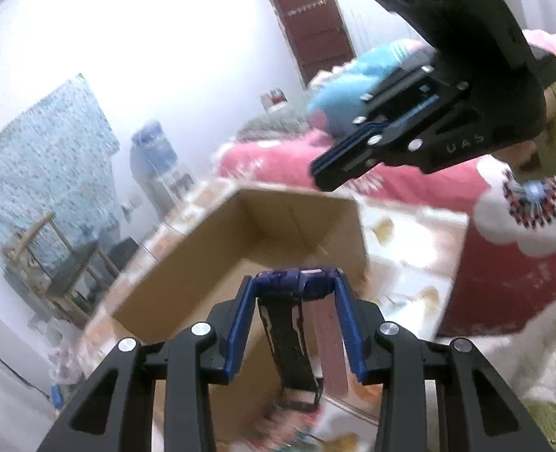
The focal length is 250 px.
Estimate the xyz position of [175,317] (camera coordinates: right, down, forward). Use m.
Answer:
(-0.174, 0.154, 0.380)

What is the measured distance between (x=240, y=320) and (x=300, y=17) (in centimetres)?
324.8

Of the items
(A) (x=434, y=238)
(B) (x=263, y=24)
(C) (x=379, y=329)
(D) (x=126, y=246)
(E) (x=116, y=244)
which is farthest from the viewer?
(B) (x=263, y=24)

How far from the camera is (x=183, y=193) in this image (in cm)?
180.8

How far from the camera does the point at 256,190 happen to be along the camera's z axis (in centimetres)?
38.6

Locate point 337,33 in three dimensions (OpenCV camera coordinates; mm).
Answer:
(619, -2137, 2135)

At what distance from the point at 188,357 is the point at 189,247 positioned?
34.9 centimetres

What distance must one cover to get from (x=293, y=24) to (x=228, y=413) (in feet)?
10.914

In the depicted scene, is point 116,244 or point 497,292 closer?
point 497,292

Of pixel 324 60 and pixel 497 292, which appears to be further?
pixel 324 60

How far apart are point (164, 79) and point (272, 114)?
149.0 centimetres

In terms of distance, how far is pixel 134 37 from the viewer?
1.370m

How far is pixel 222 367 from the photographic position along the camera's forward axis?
0.063 m

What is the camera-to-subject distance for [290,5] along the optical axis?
213.0 centimetres

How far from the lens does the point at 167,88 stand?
171.1cm

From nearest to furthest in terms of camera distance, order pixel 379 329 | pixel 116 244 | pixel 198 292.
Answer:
pixel 379 329 < pixel 198 292 < pixel 116 244

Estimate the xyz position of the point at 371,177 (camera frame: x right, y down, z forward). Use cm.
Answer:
(18.3, -9.6, 46.5)

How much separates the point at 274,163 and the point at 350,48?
2493 mm

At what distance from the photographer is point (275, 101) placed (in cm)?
130.4

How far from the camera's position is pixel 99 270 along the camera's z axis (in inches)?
53.83

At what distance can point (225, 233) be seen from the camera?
0.431 m

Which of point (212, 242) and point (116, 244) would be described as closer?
point (212, 242)

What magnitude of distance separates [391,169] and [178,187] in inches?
64.66
